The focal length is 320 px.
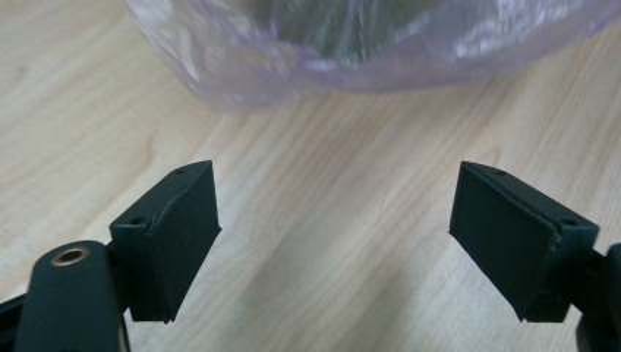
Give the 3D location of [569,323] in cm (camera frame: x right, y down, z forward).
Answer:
(8.6, 4.9, 10.5)

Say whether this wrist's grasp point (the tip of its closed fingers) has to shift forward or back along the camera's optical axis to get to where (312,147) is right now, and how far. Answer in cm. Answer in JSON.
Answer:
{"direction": "forward", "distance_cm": 3.7}

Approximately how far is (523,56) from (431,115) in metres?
0.07

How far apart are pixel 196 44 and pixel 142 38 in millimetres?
36

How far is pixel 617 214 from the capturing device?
0.13m

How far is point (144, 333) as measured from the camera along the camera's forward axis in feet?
0.37

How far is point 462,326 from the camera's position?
11.3cm

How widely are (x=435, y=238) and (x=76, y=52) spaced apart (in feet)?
0.72

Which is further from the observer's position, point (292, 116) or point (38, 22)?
point (38, 22)

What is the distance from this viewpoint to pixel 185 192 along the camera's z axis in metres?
0.08

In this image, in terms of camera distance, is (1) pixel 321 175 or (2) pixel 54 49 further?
(2) pixel 54 49

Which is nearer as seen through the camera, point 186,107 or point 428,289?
point 428,289

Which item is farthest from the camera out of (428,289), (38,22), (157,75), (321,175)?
(38,22)

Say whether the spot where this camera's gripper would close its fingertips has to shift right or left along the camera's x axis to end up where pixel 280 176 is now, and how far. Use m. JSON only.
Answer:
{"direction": "left", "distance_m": 0.023}

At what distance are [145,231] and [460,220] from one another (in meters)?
0.08

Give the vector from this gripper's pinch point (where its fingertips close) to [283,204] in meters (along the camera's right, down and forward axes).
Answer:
(-0.021, 0.005, 0.023)

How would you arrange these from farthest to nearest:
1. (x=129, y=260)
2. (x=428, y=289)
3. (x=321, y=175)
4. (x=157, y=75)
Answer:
1. (x=157, y=75)
2. (x=321, y=175)
3. (x=428, y=289)
4. (x=129, y=260)

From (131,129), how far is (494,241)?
16.0 centimetres

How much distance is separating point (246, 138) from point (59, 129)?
0.311 ft

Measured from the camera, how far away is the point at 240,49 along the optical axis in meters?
0.18

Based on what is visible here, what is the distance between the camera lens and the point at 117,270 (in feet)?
0.22

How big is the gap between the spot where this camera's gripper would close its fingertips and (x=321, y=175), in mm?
31

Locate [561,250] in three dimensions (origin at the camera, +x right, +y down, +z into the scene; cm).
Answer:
(4.7, 1.4, 5.9)

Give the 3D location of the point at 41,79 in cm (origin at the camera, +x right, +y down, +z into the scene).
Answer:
(-14.8, -5.3, 17.4)

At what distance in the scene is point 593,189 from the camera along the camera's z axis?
13.9 cm

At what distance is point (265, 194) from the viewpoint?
13.9 centimetres

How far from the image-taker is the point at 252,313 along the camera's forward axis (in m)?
0.12
